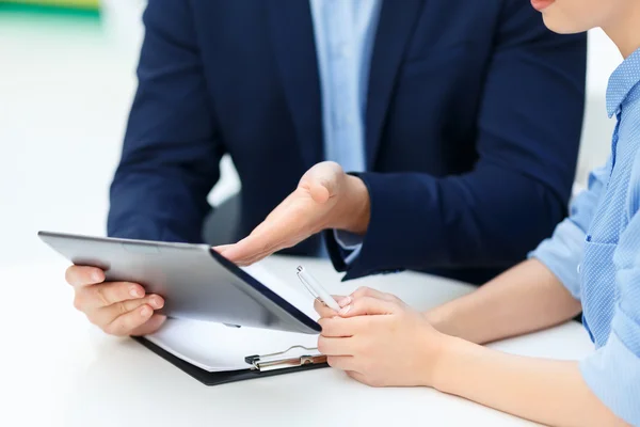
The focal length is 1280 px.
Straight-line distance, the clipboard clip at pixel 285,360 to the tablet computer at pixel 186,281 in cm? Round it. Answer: distance from the clipboard clip at pixel 285,360 to the tablet computer at pixel 186,281 is roughly 14cm
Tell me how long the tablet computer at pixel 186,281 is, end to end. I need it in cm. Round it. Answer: The real-world length of the tablet computer at pixel 186,281 comes to approximately 25cm.
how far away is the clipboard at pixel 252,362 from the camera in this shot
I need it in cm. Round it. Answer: The clipboard at pixel 252,362 appears at a camera distance of 115cm.
